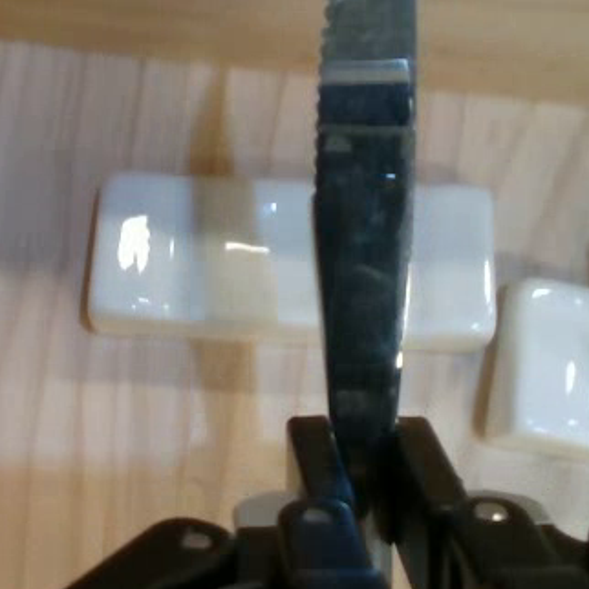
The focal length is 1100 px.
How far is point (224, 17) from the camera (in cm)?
28.9
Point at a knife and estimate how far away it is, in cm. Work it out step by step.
Pixel: (363, 209)
Edges: (314, 177), (413, 182)
Apparent span = sqrt((413 - 314)^2 + (182 - 177)^2) = 99 px
True span: about 1.4 cm
Distance = focal length * true span / apparent span = 1100 * 1.4 / 99 = 15.6 cm
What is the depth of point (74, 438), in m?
0.301
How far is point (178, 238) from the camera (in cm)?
29.2
